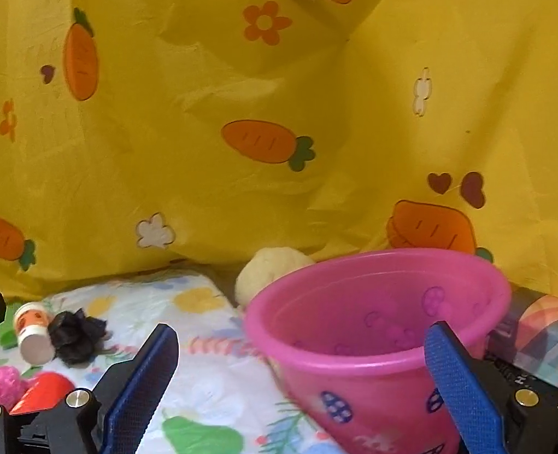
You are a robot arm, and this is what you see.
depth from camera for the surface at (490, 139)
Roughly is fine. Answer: 36 cm.
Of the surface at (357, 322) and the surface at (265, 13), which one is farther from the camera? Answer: The surface at (265, 13).
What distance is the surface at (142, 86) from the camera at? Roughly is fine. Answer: 53 cm.
